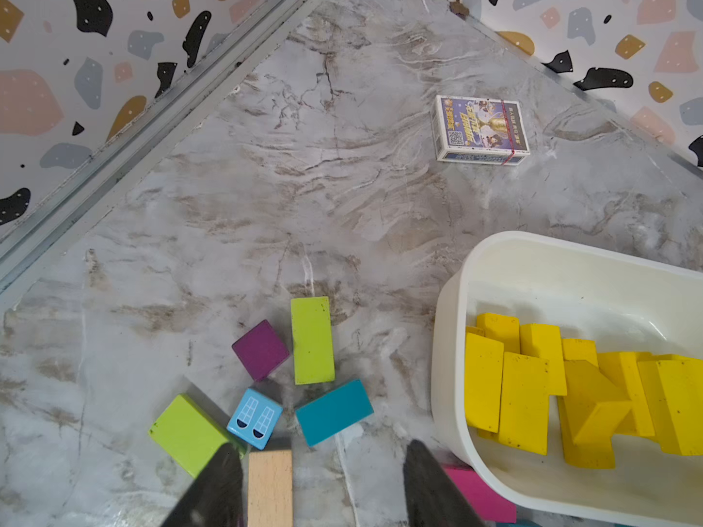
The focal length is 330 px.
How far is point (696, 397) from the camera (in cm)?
23.2
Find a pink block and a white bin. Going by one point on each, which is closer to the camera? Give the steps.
Pink block: pixel (496, 510), depth ~ 22.7 cm
White bin: pixel (628, 302), depth ~ 27.6 cm
Compare the depths: 22.7 < 27.6
Closer to the camera: pink block
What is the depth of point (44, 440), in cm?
21.5
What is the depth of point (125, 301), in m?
0.245
